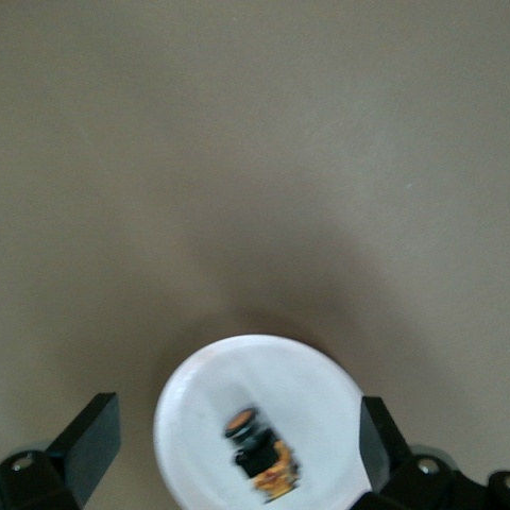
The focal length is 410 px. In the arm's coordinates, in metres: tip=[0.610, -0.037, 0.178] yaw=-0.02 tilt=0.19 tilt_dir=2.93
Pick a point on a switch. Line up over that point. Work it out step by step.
Switch: pixel (257, 451)
Going straight down, the gripper lands at: (296, 311)
Error right in the image ≈ -0.027 m
Error up in the image ≈ -0.107 m
Image right, in the arm's axes = (cos(yaw), sin(yaw)) = (cos(-0.02), sin(-0.02)) = (1.000, -0.020)
Image up, in the arm's axes = (-sin(yaw), cos(yaw)) = (0.020, 1.000)
Move = error right * image right + error up * image up = -0.027 * (1.000, -0.020) + (-0.107) * (0.020, 1.000) = (-0.029, -0.106) m
Target = tip + move = (0.610, -0.037) + (-0.029, -0.106) = (0.581, -0.143) m
Length of the move = sqrt((-0.029)^2 + (-0.106)^2) = 0.110 m
Lined up to begin with (within 0.02 m)? 0.110 >= 0.02, so no
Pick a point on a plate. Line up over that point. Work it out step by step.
Plate: pixel (192, 426)
Going straight down, the gripper lands at: (296, 311)
Error right in the image ≈ -0.090 m
Error up in the image ≈ -0.104 m
Image right, in the arm's axes = (cos(yaw), sin(yaw)) = (cos(-0.02), sin(-0.02)) = (1.000, -0.020)
Image up, in the arm's axes = (-sin(yaw), cos(yaw)) = (0.020, 1.000)
Move = error right * image right + error up * image up = -0.090 * (1.000, -0.020) + (-0.104) * (0.020, 1.000) = (-0.092, -0.102) m
Target = tip + move = (0.610, -0.037) + (-0.092, -0.102) = (0.518, -0.139) m
Length of the move = sqrt((-0.092)^2 + (-0.102)^2) = 0.137 m
Lined up to begin with (within 0.02 m)? 0.137 >= 0.02, so no
